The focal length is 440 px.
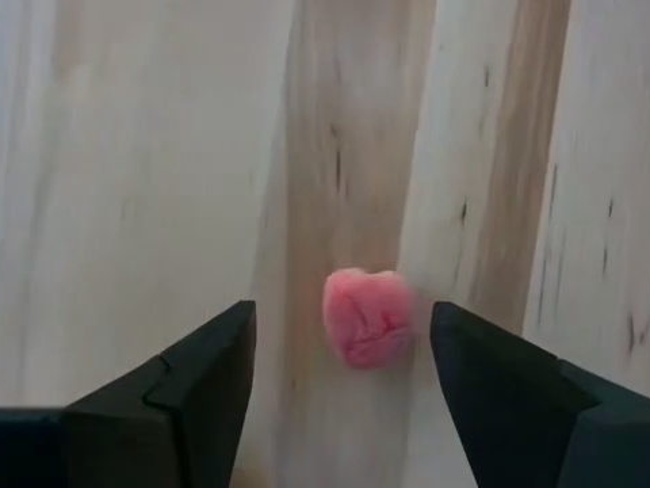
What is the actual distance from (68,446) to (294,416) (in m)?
0.107

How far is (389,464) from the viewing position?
0.450ft

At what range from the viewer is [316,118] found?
0.135 metres

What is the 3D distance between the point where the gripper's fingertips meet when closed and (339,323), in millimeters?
8

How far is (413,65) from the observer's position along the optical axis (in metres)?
0.137

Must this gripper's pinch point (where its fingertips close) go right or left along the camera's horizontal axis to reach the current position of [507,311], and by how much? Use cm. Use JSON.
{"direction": "right", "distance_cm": 5.1}

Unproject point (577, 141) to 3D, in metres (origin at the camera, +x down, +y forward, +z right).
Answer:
(-0.033, 0.142, 0.081)

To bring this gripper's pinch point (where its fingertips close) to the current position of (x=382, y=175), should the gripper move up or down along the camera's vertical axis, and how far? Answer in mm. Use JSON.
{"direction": "up", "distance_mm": 41}

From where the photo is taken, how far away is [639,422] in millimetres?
50

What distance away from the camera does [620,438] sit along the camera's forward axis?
0.052 m

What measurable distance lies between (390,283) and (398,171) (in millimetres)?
38

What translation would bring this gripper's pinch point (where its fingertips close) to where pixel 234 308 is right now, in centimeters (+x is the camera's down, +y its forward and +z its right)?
(-0.6, -1.1, -2.8)

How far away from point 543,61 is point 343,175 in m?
0.074

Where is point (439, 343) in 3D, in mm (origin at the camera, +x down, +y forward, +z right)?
(23, 103, 27)

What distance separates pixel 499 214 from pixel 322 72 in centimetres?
7.1

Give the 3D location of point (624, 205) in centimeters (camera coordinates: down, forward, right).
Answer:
(-1.2, 14.3, 9.7)

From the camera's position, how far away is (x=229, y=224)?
0.436ft

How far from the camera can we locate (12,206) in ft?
0.418

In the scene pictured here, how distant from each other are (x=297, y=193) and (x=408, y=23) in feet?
0.207

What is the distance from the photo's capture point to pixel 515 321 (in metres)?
0.140

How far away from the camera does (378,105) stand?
0.448ft

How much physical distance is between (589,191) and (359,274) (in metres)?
0.081
